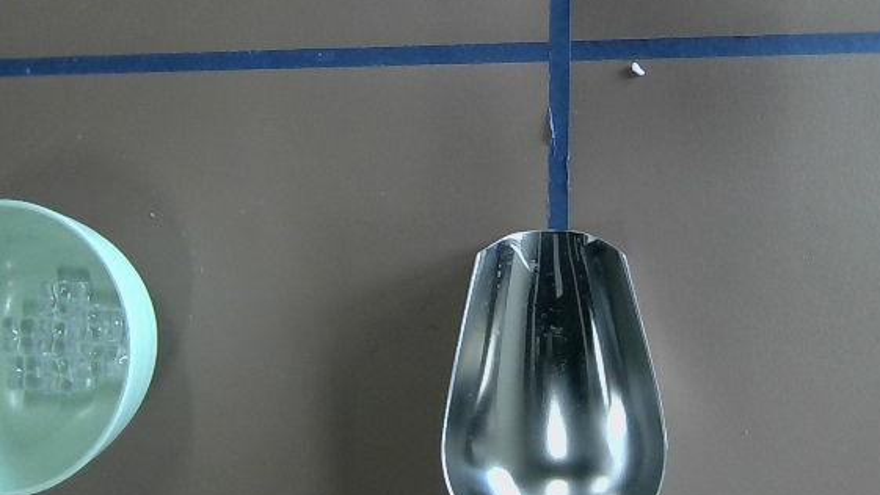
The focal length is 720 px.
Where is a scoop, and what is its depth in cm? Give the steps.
Pixel: (551, 397)
Edges: (447, 399), (661, 399)
Apparent size = 661 - 447 = 214 px
Actual size ~ 9.6 cm
Depth = focal length * actual size / apparent size = 720 * 9.6 / 214 = 32.3 cm
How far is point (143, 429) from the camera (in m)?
0.379
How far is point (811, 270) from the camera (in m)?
0.344
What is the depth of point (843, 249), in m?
0.343
